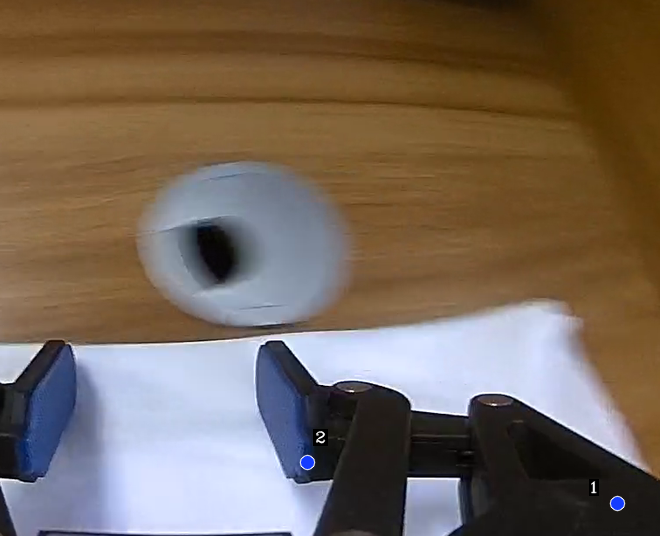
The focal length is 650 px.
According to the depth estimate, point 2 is 4 in from the camera.
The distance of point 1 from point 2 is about 2 in.
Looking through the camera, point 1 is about 3 in away.
